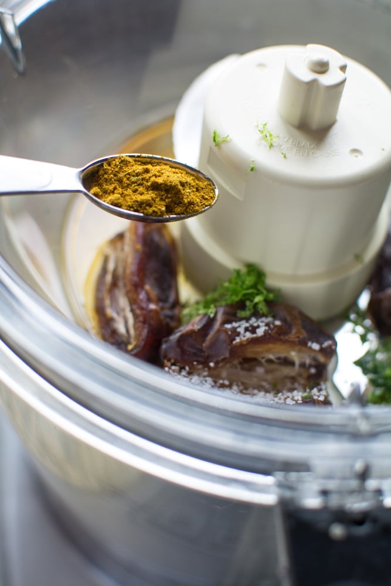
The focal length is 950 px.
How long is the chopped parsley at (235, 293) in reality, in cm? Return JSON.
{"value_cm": 2.4}
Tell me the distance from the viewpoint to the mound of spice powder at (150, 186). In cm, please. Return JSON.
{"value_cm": 22.0}
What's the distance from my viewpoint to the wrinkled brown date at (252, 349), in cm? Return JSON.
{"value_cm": 23.1}
